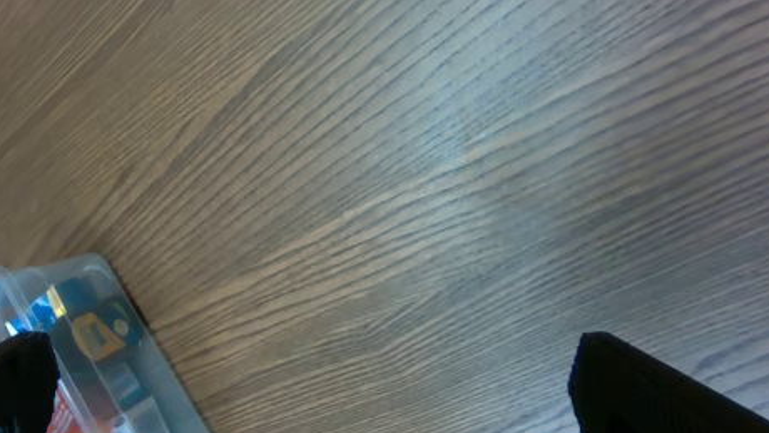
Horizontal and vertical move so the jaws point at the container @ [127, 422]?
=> 131 mm left, then 263 mm down
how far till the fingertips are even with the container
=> Around 206 mm
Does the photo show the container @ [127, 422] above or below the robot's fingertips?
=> Below
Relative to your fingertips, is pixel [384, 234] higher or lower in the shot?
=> Higher
